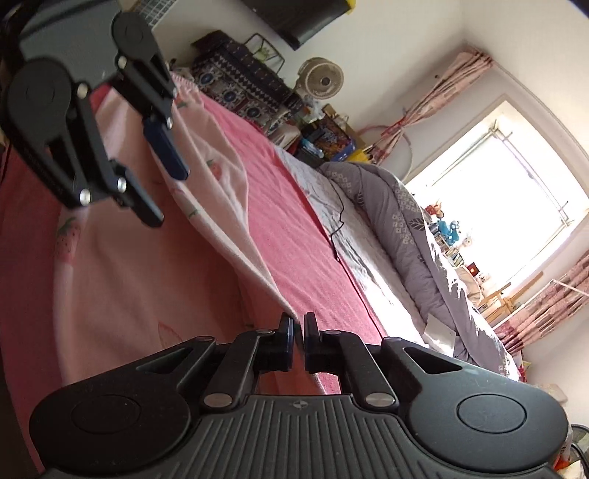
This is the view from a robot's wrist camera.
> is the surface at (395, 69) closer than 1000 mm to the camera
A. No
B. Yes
A
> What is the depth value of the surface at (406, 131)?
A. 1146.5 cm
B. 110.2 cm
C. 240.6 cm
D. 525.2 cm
C
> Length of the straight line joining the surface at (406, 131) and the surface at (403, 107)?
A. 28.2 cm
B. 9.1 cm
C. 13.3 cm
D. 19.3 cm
A
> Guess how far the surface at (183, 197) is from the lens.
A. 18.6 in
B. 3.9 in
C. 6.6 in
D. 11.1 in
C
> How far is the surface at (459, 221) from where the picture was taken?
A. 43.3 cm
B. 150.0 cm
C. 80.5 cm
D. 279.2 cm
D
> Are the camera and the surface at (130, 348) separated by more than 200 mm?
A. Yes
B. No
B
